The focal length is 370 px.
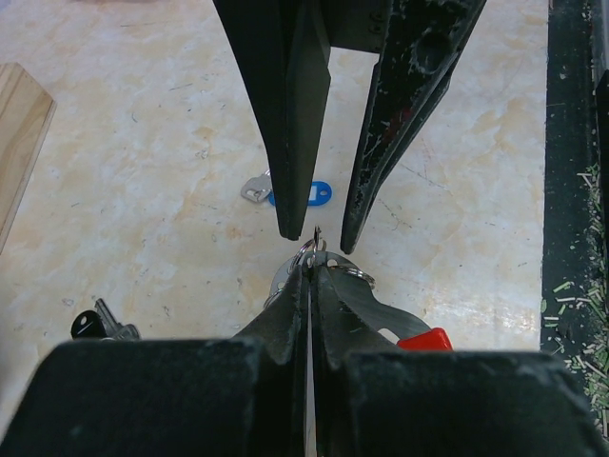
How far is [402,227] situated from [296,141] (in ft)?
0.52

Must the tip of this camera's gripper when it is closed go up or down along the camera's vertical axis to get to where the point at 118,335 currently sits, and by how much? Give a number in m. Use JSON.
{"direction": "down", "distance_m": 0.052}

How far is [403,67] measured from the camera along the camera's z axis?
90 mm

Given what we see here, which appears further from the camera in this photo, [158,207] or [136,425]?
[158,207]

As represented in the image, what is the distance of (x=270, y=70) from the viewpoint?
100 mm

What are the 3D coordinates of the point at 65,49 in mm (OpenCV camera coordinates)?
(-298, -219, 449)

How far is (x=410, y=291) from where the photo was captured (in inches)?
9.20

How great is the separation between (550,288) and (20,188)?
0.43m

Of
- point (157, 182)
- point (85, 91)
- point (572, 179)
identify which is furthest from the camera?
point (85, 91)

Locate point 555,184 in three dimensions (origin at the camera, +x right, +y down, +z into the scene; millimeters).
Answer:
(181, -33, 271)

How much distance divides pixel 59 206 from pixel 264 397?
0.35 meters

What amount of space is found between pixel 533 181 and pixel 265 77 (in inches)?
9.04

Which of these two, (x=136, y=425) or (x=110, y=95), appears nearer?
(x=136, y=425)

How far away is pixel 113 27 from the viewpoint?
45.6 centimetres

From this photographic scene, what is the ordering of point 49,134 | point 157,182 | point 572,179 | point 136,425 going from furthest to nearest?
point 49,134 → point 157,182 → point 572,179 → point 136,425

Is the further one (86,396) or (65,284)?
(65,284)

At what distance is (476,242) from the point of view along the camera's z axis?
9.56 inches

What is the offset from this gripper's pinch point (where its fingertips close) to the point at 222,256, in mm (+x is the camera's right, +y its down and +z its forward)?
(-64, 1, 119)

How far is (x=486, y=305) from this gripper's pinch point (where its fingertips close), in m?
0.13

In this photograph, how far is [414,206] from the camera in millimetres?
263

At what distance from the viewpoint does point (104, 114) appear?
37.3cm

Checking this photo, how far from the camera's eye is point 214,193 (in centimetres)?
29.8

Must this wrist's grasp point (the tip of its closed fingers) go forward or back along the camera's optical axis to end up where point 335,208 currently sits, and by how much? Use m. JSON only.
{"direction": "forward", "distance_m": 0.123}

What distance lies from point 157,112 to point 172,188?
101 mm

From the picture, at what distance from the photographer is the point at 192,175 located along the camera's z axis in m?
0.31

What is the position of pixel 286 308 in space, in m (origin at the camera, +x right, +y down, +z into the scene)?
(-0.006, 0.021, 0.100)

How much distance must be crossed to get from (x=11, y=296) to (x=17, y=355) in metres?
0.05
